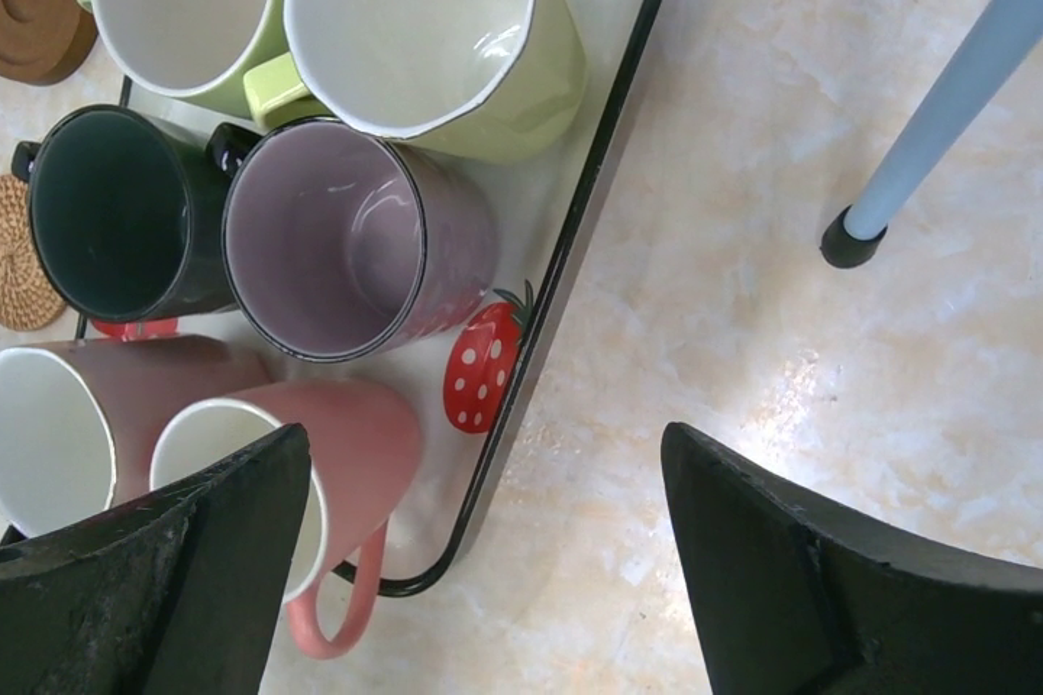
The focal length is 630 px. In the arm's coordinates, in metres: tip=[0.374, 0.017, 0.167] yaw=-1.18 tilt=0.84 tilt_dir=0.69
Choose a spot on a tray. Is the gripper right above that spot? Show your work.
Tray: at (545, 191)
Going straight down, the gripper lands at: (591, 373)
Offset right in the image ≈ -0.021 m
Offset up in the image ≈ 0.083 m
Image right, in the arm's axes = (cos(yaw), sin(yaw)) = (cos(-1.18), sin(-1.18)) = (0.381, -0.925)
Image up, in the arm's axes = (-sin(yaw), cos(yaw)) = (0.925, 0.381)
Move = offset right × image right + offset up × image up = -0.021 × (0.381, -0.925) + 0.083 × (0.925, 0.381) = (0.069, 0.051) m
Goal = tip + move = (0.374, 0.017) + (0.069, 0.051) = (0.443, 0.068) m
Length of the move = √(0.069² + 0.051²) = 0.086 m
Lined up (within 0.02 m)? 0.086 ≥ 0.02, so no
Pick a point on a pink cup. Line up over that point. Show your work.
Pink cup: at (358, 419)
Going straight down, the gripper lands at: (591, 373)
Offset right in the image ≈ -0.089 m
Offset up in the image ≈ -0.017 m
Image right, in the arm's axes = (cos(yaw), sin(yaw)) = (cos(-1.18), sin(-1.18)) = (0.381, -0.925)
Image up, in the arm's axes = (-sin(yaw), cos(yaw)) = (0.925, 0.381)
Move = offset right × image right + offset up × image up = -0.089 × (0.381, -0.925) + (-0.017) × (0.925, 0.381) = (-0.050, 0.076) m
Goal = tip + move = (0.374, 0.017) + (-0.050, 0.076) = (0.324, 0.093) m
Length of the move = √((-0.050)² + 0.076²) = 0.091 m
Lined up before the move (within 0.02 m)? 0.091 ≥ 0.02, so no
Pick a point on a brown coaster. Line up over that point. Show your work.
Brown coaster: at (12, 290)
Going straight down, the gripper lands at: (591, 373)
Offset right in the image ≈ -0.378 m
Offset up in the image ≈ 0.039 m
Image right, in the arm's axes = (cos(yaw), sin(yaw)) = (cos(-1.18), sin(-1.18)) = (0.381, -0.925)
Image up, in the arm's axes = (-sin(yaw), cos(yaw)) = (0.925, 0.381)
Move = offset right × image right + offset up × image up = -0.378 × (0.381, -0.925) + 0.039 × (0.925, 0.381) = (-0.108, 0.365) m
Goal = tip + move = (0.374, 0.017) + (-0.108, 0.365) = (0.266, 0.382) m
Length of the move = √((-0.108)² + 0.365²) = 0.381 m
Lined up before the move (within 0.02 m)? 0.381 ≥ 0.02, so no
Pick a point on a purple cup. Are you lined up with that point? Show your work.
Purple cup: at (358, 225)
Going straight down, the gripper lands at: (591, 373)
Offset right in the image ≈ -0.113 m
Offset up in the image ≈ 0.070 m
Image right, in the arm's axes = (cos(yaw), sin(yaw)) = (cos(-1.18), sin(-1.18)) = (0.381, -0.925)
Image up, in the arm's axes = (-sin(yaw), cos(yaw)) = (0.925, 0.381)
Move = offset right × image right + offset up × image up = -0.113 × (0.381, -0.925) + 0.070 × (0.925, 0.381) = (0.022, 0.131) m
Goal = tip + move = (0.374, 0.017) + (0.022, 0.131) = (0.396, 0.148) m
Length of the move = √(0.022² + 0.131²) = 0.133 m
Lined up (within 0.02 m)? 0.133 ≥ 0.02, so no
